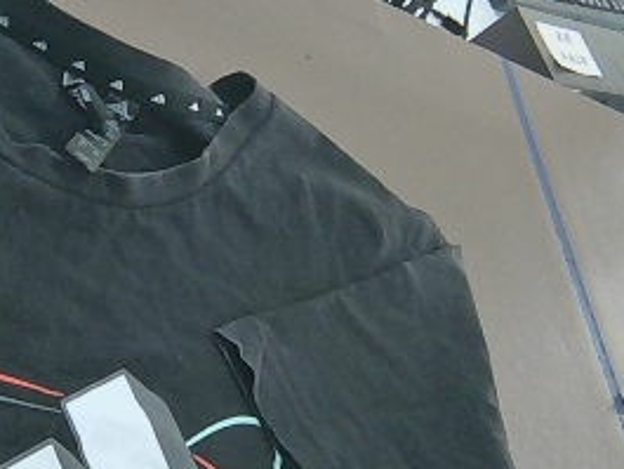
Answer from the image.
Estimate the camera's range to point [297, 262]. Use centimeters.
53.7 cm
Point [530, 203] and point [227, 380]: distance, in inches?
13.5 in
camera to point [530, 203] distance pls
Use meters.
0.750 m
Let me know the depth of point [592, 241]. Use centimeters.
78.6 cm
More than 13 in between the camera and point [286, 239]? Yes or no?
Yes
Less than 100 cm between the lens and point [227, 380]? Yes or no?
Yes
